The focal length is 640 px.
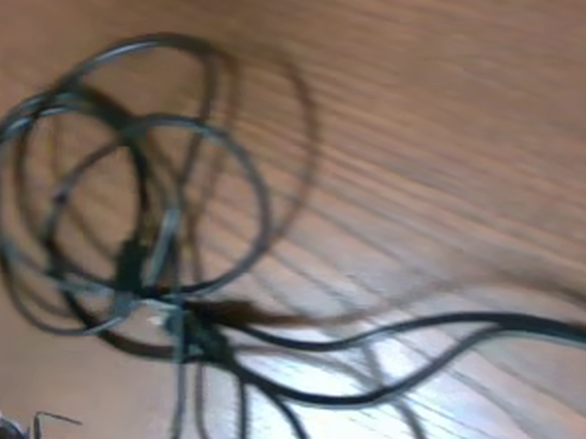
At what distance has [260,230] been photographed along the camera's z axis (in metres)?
0.315

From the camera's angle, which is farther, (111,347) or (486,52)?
(111,347)

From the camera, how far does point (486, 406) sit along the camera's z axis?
27.3 centimetres

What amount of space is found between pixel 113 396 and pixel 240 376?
0.085 metres

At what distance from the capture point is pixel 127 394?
1.176ft

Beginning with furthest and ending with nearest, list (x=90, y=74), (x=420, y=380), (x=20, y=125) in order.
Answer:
(x=20, y=125)
(x=90, y=74)
(x=420, y=380)

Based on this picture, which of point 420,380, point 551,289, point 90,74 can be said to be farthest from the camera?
point 90,74

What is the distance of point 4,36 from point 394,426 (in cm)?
30.2

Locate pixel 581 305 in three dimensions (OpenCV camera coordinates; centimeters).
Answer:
(11.7, 3.5, 25.3)

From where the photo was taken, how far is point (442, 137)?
0.273 metres

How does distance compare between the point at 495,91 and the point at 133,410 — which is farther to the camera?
the point at 133,410

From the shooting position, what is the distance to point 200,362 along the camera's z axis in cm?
33.6

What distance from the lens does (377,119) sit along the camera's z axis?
28.5 cm

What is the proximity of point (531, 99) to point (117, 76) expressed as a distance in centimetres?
20.9

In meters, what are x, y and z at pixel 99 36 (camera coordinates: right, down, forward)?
(-0.101, -0.096, 0.348)

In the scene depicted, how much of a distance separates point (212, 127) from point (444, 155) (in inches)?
4.57

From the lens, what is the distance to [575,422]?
25.7 cm

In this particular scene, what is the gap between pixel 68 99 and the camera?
0.360 metres

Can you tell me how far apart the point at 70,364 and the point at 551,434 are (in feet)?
0.864

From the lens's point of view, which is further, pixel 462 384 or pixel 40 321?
pixel 40 321

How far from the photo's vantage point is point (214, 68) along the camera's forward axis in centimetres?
31.9

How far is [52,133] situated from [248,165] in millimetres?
126

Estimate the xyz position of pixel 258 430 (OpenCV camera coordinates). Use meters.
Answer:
(-0.017, 0.107, 0.324)
